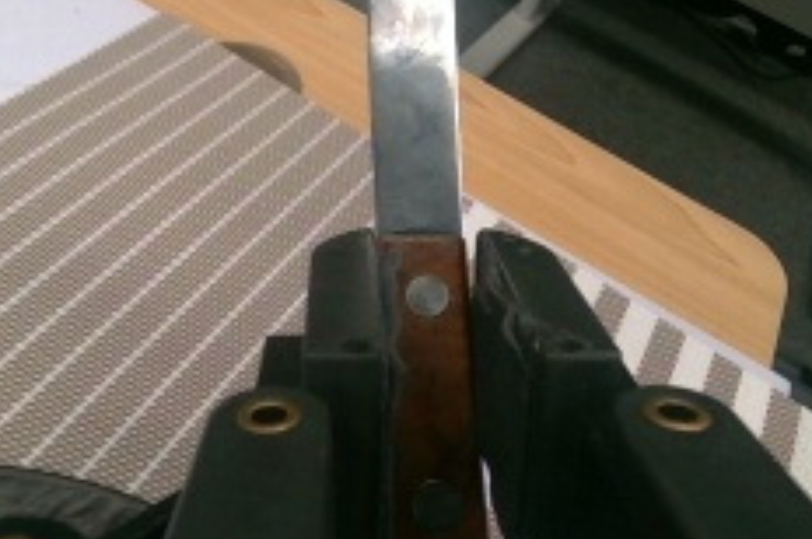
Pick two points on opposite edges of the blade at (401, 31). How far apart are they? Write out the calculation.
Actual size ~ 1.1 cm
Edges: (372, 32), (452, 30)
Size in pixels = sqrt((452 - 372)**2 + (32 - 30)**2) = 80 px
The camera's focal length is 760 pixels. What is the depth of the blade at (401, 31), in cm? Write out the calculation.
Distance from the camera = focal length * actual size / size in pixels = 760 * 1.1 / 80 = 10.5 cm
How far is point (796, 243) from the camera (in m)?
1.376
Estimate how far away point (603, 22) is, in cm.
168.7
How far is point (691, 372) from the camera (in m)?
0.266
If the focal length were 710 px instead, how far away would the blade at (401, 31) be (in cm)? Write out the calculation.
Distance from the camera = focal length * actual size / size in pixels = 710 * 1.1 / 80 = 9.8 cm
